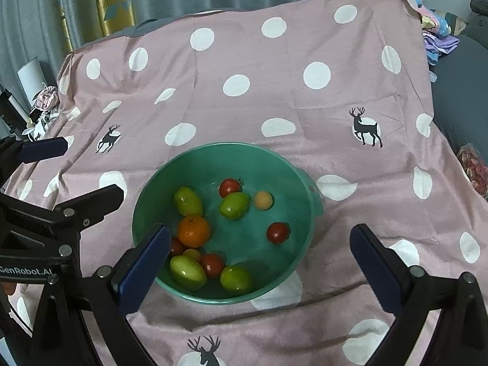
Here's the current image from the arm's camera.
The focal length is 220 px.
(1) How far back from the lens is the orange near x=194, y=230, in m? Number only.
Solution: 0.241
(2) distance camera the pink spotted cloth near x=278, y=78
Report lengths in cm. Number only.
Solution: 50.3
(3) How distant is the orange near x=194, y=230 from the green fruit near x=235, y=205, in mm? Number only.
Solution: 63
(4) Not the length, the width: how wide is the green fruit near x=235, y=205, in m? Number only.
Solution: 0.034
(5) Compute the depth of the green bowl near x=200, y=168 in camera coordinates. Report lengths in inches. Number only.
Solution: 11.7
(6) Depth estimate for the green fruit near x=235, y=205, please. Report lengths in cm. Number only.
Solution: 27.4
